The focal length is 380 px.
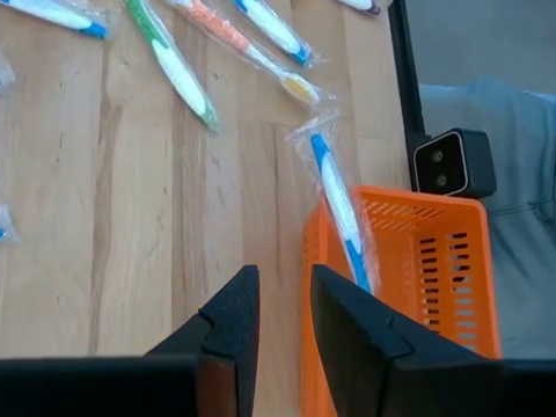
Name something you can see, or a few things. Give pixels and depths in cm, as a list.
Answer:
- blue toothbrush (338,216): 20.4 cm

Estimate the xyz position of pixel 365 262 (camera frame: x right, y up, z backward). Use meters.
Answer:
(0.049, -0.030, -0.216)

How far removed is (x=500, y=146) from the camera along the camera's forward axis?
625 millimetres

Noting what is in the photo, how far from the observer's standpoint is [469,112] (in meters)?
0.641

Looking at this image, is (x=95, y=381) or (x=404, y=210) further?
(x=404, y=210)

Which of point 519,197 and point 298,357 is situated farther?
point 519,197

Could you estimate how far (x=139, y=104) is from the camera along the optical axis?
0.246 m

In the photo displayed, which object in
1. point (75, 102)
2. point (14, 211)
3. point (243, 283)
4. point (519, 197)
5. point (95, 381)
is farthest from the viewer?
point (519, 197)

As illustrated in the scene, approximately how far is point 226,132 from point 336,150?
8.4cm

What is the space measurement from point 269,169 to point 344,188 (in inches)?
2.96

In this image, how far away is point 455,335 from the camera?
24.9cm

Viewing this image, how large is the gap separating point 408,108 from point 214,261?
0.666 feet

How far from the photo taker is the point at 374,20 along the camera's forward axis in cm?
32.8

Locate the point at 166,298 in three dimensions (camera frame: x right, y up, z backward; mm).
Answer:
(-69, -55, -224)

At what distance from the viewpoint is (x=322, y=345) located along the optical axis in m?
0.094

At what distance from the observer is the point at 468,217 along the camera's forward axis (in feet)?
0.817

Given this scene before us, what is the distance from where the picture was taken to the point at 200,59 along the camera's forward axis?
26.8 centimetres

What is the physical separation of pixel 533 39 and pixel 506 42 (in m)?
0.153
